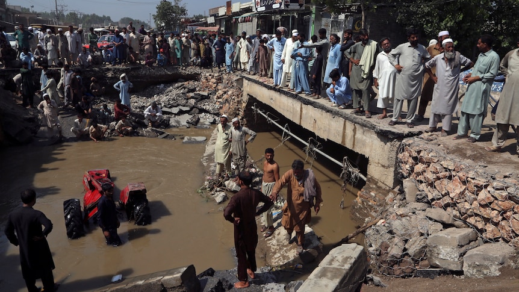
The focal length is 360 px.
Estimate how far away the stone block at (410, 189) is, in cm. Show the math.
Edge pixels: (408, 178), (413, 202)
Real span: about 39.3 cm
Apparent span = sqrt((413 - 408)^2 + (202 - 178)^2) = 25 px
Depth = focal length * real span / apparent span = 360 * 39.3 / 25 = 565.9 cm
